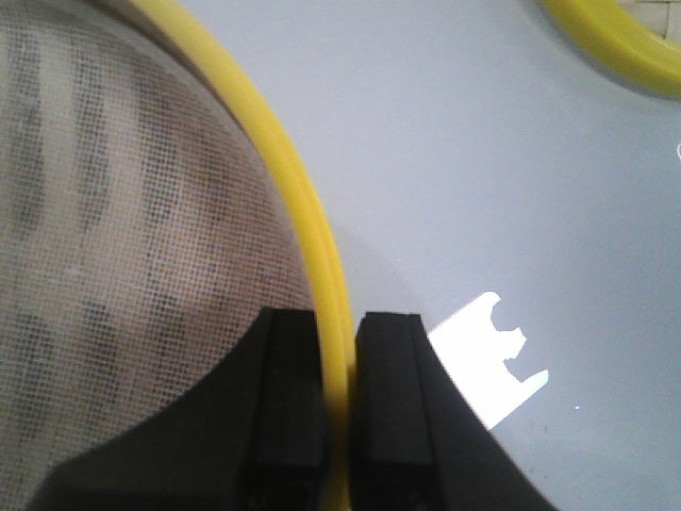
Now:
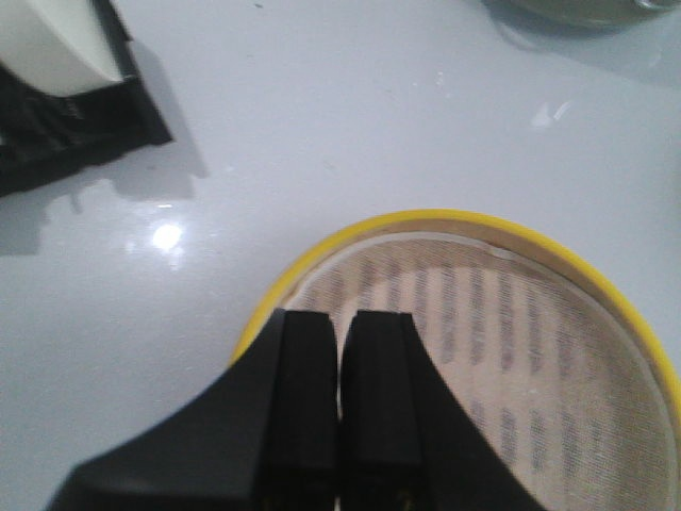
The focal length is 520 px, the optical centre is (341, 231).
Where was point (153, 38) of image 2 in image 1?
out of view
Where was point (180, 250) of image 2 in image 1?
out of view
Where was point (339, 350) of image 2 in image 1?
out of view
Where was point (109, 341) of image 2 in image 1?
out of view
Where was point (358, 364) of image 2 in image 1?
on the gripper
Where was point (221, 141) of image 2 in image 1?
out of view
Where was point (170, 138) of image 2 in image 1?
out of view
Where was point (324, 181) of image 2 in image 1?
out of view
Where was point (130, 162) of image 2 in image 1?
out of view
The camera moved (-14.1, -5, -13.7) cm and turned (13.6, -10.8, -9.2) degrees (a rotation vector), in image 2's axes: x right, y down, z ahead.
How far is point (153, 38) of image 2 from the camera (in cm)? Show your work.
Match in image 1: out of view, so can't triangulate
Depth by eye ≈ 45.6 cm
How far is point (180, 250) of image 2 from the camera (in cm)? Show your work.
Match in image 1: out of view, so can't triangulate
Depth by eye ≈ 39.0 cm
